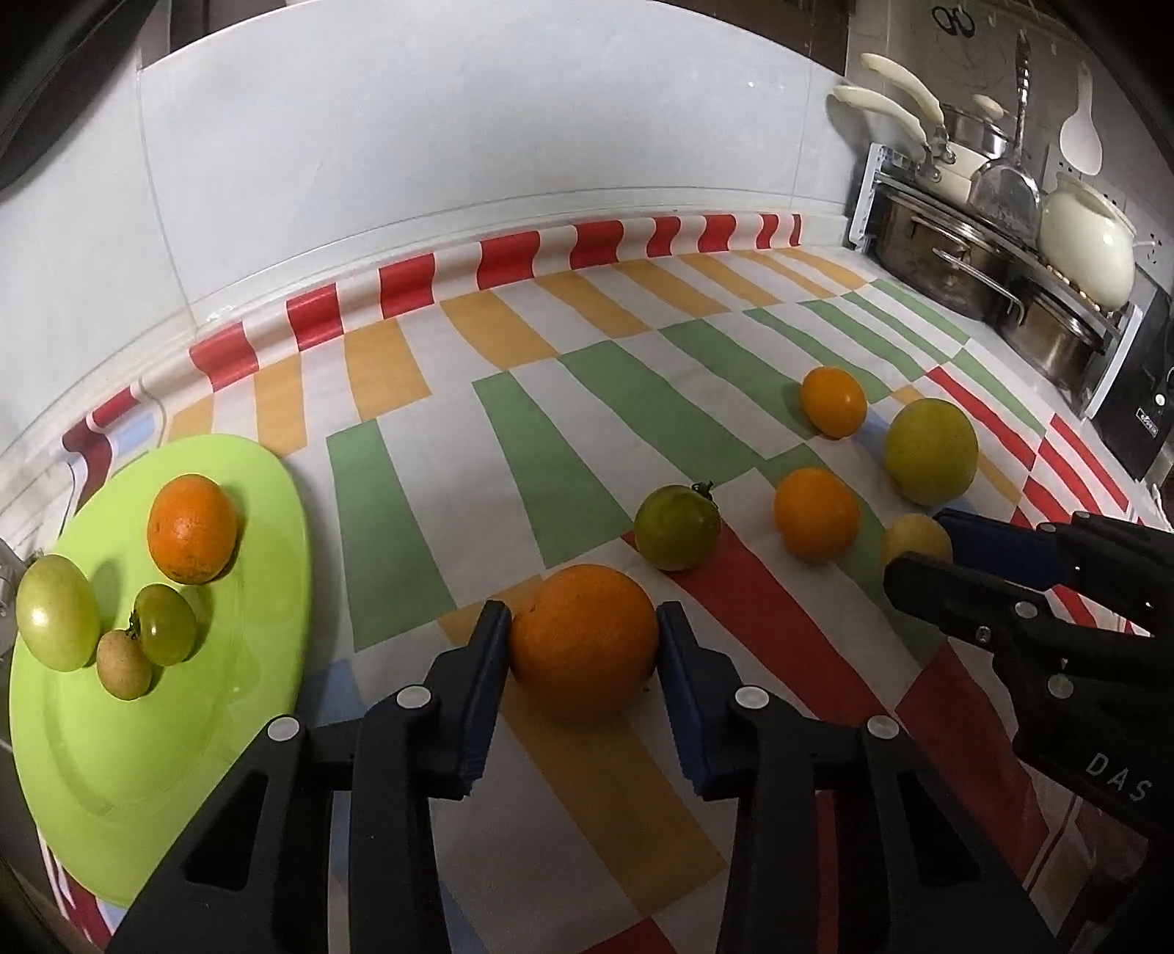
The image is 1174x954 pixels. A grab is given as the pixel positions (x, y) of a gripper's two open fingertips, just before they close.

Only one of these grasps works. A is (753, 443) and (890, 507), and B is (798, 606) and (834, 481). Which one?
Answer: B

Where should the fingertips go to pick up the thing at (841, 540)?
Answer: [[747, 487], [866, 570]]

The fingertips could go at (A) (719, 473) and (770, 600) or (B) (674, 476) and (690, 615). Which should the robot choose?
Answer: B

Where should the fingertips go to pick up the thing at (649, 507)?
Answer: [[583, 577], [744, 499]]

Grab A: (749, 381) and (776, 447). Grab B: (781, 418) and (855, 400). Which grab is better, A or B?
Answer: B

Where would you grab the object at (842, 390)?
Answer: [[777, 388], [877, 442]]

